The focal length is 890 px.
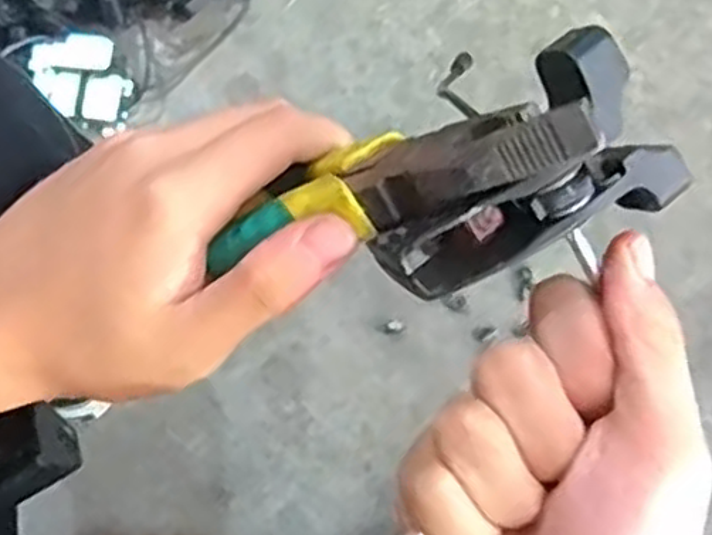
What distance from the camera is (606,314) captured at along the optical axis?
234 millimetres

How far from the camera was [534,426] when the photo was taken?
227 millimetres

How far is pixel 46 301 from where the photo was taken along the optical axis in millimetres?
247

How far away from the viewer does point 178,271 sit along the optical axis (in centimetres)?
24.4

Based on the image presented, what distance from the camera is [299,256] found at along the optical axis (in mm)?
239

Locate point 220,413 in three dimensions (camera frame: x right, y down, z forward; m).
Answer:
(-0.132, 0.140, 0.842)

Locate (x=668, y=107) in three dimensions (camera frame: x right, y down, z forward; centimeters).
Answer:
(31.5, -16.4, 93.9)

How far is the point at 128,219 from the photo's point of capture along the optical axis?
244mm

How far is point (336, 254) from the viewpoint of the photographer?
0.788 feet

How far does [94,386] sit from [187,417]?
59.1 cm

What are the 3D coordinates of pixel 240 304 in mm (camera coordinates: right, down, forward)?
(-32, 10, 240)

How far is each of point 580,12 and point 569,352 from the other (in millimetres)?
785

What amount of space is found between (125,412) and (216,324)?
626 millimetres

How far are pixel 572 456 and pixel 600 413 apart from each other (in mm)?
15

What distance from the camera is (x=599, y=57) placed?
0.22m

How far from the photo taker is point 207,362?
25.1 cm

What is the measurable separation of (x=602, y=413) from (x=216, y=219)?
0.378 feet

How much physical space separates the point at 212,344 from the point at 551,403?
9.2 centimetres
